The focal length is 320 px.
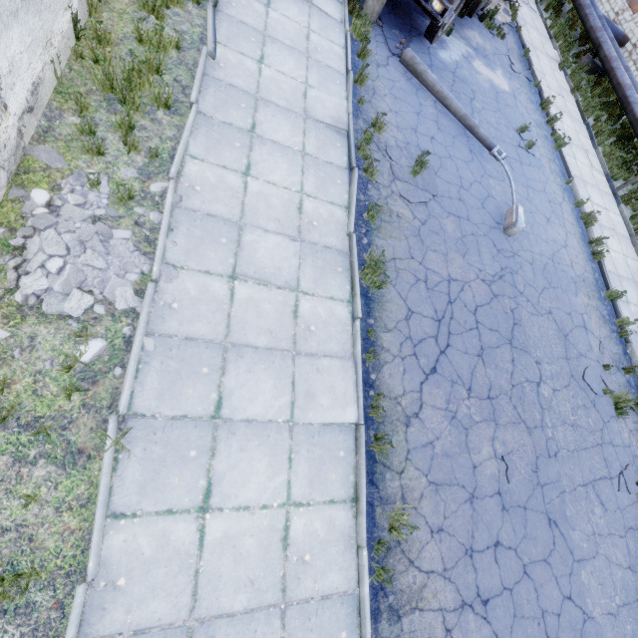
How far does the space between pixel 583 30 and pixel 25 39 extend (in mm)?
28150

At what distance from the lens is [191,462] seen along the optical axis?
376 cm

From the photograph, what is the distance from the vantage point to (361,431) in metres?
4.64

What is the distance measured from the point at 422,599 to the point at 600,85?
77.4ft

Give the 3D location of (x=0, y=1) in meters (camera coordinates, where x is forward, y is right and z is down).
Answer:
(3.25, -3.25, -3.24)

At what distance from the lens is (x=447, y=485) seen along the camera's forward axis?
5102 mm

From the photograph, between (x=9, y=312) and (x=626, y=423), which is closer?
(x=9, y=312)

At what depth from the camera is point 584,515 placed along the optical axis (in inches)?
243

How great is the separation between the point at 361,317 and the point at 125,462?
3.73 meters

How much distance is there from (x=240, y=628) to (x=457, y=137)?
1112cm

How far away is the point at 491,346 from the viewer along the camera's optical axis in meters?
6.65

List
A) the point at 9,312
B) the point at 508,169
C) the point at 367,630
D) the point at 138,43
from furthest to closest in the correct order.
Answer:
the point at 508,169 → the point at 138,43 → the point at 367,630 → the point at 9,312

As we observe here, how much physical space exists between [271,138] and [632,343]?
35.8 feet

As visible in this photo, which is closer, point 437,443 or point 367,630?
point 367,630

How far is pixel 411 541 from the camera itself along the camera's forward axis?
4.55m

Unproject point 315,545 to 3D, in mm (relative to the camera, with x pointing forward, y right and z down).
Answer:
(4016, -44, 2855)

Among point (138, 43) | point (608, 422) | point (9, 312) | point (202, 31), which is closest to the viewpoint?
point (9, 312)

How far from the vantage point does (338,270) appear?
562cm

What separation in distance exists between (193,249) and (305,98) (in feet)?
14.8

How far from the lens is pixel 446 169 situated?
8148 mm

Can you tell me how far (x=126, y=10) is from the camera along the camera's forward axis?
18.2ft

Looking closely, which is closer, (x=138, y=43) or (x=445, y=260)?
(x=138, y=43)

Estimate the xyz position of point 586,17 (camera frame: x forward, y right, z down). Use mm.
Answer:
(16859, 14146, -15937)
